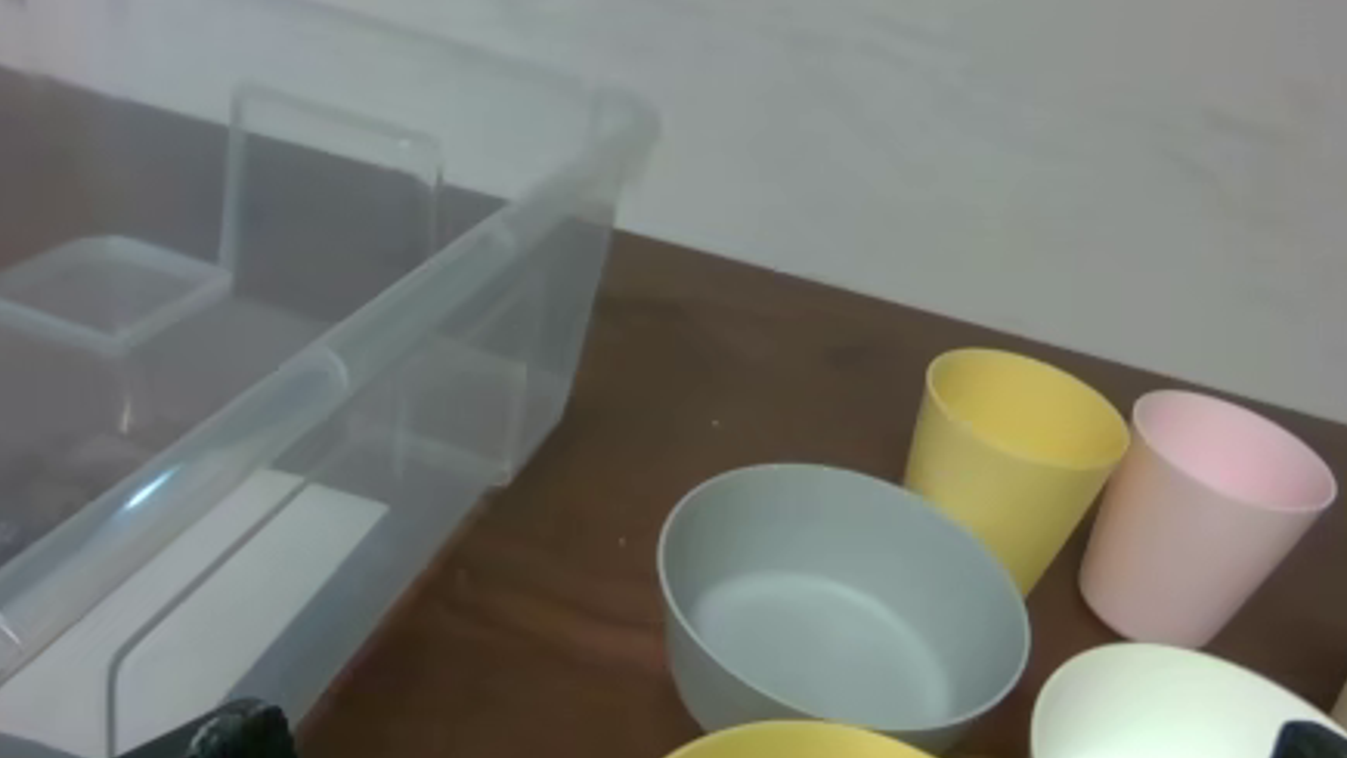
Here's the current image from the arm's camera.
[request] If this photo were printed on thin paper and held up to a light, would the yellow cup at (992, 478) look to the right or left of the pink cup at (1218, 493) when seen from the back?
[reply] Right
[request] To crop this photo so the yellow cup at (992, 478) stays in but the pink cup at (1218, 493) is cut off, which side should I trim from, right or left?
[reply] Right
